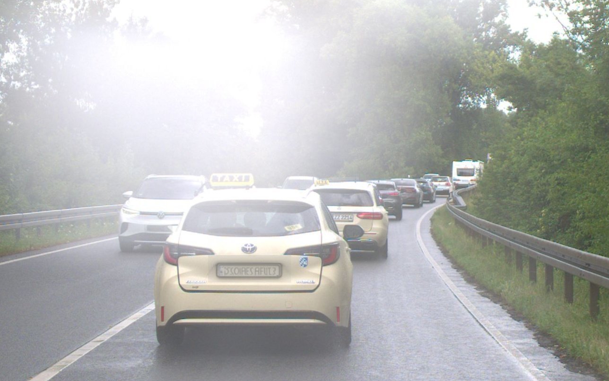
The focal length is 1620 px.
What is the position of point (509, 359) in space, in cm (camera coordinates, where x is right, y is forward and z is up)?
(178, 1399, -146)

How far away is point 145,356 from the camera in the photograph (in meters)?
14.0

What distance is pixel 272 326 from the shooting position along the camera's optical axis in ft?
44.0

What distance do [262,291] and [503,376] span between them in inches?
81.6

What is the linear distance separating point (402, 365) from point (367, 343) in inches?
61.6

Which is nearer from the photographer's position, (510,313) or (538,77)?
(510,313)

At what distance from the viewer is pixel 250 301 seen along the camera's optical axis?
13.4m

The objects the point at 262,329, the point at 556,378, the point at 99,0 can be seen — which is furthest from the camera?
the point at 99,0

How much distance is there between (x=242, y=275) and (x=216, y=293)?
26 centimetres

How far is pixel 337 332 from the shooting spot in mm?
13608

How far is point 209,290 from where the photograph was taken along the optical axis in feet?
44.2

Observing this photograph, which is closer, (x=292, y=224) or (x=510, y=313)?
(x=292, y=224)

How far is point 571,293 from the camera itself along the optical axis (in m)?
21.2

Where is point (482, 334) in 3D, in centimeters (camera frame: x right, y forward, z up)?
(180, 1635, -144)

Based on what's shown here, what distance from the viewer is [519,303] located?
64.7ft

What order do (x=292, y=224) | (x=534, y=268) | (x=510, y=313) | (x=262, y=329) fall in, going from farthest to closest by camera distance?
(x=534, y=268) > (x=510, y=313) > (x=292, y=224) > (x=262, y=329)

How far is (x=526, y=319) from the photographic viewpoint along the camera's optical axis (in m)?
18.0

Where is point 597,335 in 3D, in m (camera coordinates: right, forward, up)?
(2.72, 15.02, -1.34)

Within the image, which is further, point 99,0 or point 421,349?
point 99,0

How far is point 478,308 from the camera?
19.3 meters

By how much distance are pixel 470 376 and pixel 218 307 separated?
2192mm

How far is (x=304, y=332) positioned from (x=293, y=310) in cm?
27

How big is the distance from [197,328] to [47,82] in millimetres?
61109
